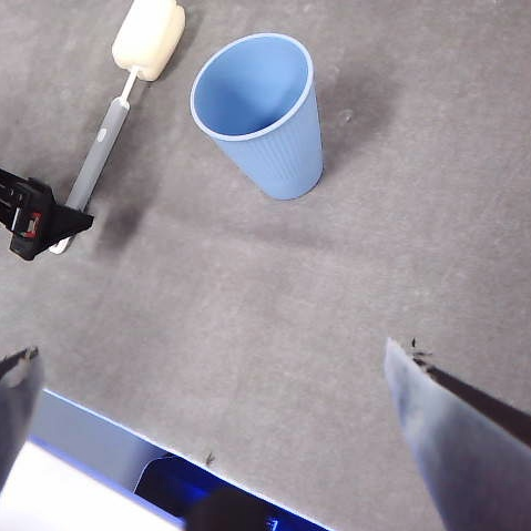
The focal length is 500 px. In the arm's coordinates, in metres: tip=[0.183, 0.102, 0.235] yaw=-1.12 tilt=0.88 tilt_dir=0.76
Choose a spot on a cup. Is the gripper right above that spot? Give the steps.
Cup: at (253, 96)
Going straight down, the gripper lands at: (335, 450)
Offset right in the picture ≈ -0.029 m
Offset up in the picture ≈ 0.250 m
Picture right, in the arm's axes = (cos(yaw), sin(yaw)) = (cos(-1.12), sin(-1.12)) = (0.436, -0.900)
Picture up, in the arm's axes = (-sin(yaw), cos(yaw)) = (0.900, 0.436)
Move = offset right × picture right + offset up × picture up = -0.029 × (0.436, -0.900) + 0.250 × (0.900, 0.436) = (0.212, 0.135) m
New position = tip + move = (0.183, 0.102) + (0.212, 0.135) = (0.395, 0.237) m
Distance to move = √(0.212² + 0.135²) = 0.251 m
Lined up (within 0.02 m)? 0.251 ≥ 0.02, so no
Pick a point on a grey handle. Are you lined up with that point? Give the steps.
Grey handle: at (98, 154)
Going straight down, the gripper lands at: (335, 450)
Offset right in the picture ≈ -0.199 m
Offset up in the picture ≈ 0.275 m
Picture right, in the arm's axes = (cos(yaw), sin(yaw)) = (cos(-1.12), sin(-1.12)) = (0.436, -0.900)
Picture up, in the arm's axes = (-sin(yaw), cos(yaw)) = (0.900, 0.436)
Move = offset right × picture right + offset up × picture up = -0.199 × (0.436, -0.900) + 0.275 × (0.900, 0.436) = (0.161, 0.299) m
New position = tip + move = (0.183, 0.102) + (0.161, 0.299) = (0.344, 0.401) m
Distance to move = √(0.161² + 0.299²) = 0.340 m
Lined up (within 0.02 m)? 0.340 ≥ 0.02, so no
